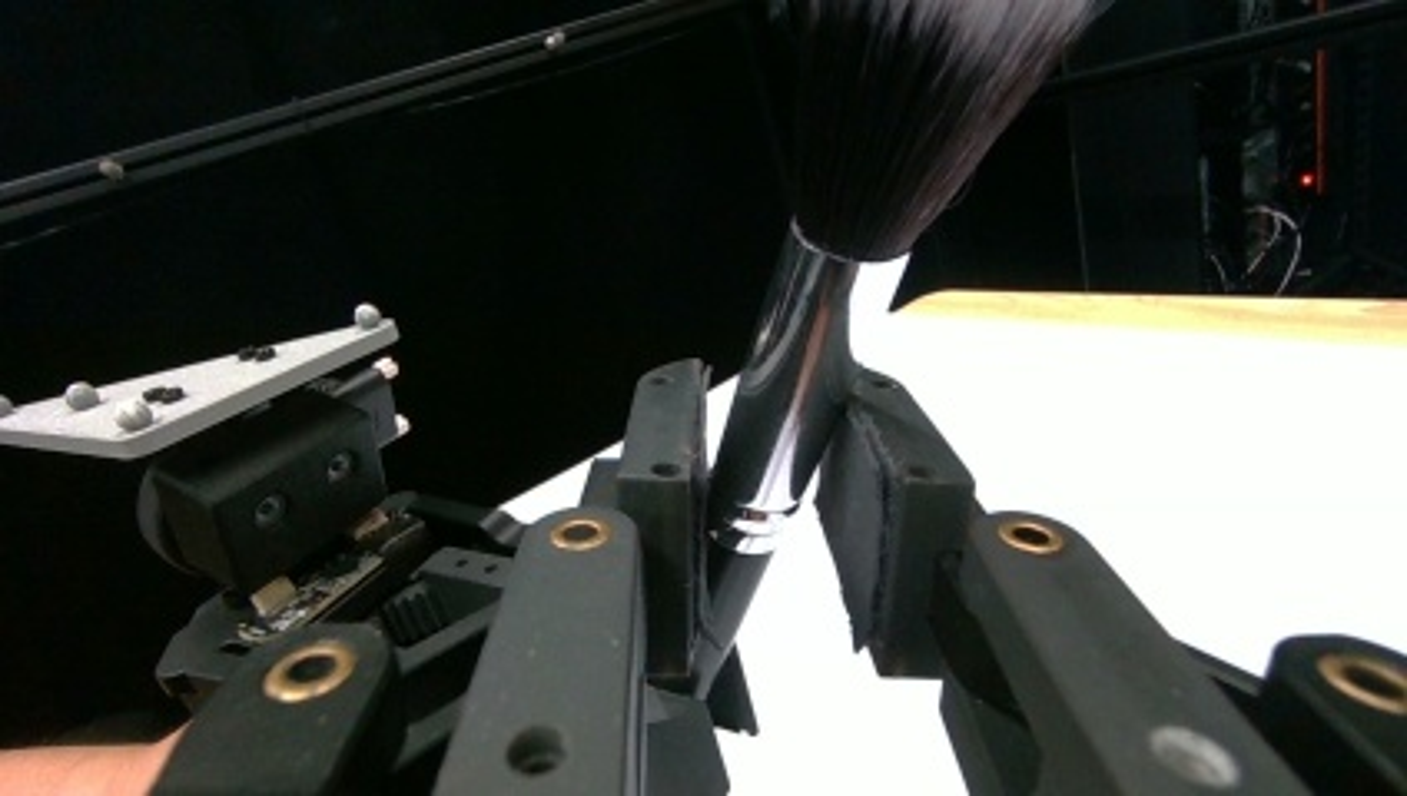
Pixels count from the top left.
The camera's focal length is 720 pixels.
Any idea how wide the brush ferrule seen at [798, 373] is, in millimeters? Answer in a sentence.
A gripper closing on the brush ferrule seen at [798, 373] needs an opening of about 13 mm.
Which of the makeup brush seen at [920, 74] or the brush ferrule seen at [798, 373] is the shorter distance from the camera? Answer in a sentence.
Of the makeup brush seen at [920, 74] and the brush ferrule seen at [798, 373], the shallower in depth is the makeup brush.
